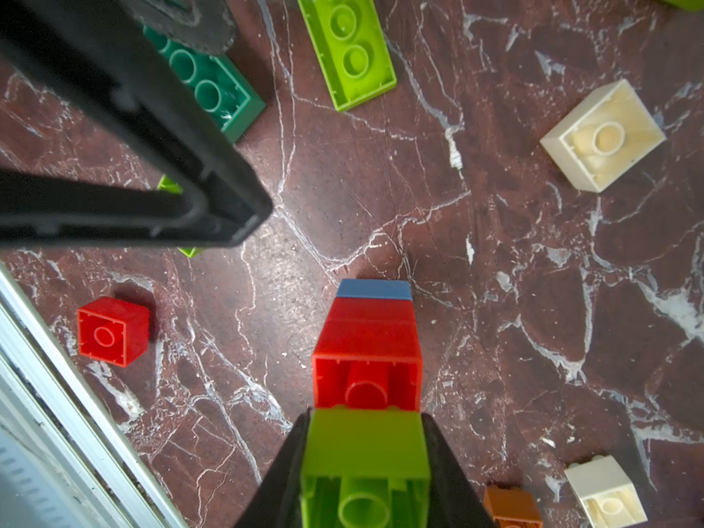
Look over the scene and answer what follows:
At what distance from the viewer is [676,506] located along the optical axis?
20.5cm

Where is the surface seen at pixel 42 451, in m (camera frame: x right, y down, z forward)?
(-0.256, 0.145, 0.257)

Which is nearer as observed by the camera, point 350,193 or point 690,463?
point 350,193

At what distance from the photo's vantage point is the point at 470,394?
0.199 metres

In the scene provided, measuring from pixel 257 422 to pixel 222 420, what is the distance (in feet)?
0.089

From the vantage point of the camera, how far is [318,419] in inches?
3.24

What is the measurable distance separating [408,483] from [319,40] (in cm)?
16.6

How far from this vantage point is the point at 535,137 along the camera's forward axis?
0.493 feet

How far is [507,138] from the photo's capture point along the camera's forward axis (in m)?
0.152

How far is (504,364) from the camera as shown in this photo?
0.622 ft

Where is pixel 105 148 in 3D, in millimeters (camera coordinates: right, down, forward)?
(-146, -64, 181)

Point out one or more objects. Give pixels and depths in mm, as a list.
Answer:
- lime brick (365, 441): 77 mm

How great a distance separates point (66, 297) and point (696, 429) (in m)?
0.433

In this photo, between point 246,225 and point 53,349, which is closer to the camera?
point 246,225

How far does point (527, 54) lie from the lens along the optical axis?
0.141 m

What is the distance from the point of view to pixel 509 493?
210 millimetres

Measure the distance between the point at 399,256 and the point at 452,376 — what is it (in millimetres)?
86

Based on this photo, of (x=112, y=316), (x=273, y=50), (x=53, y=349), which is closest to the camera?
(x=273, y=50)
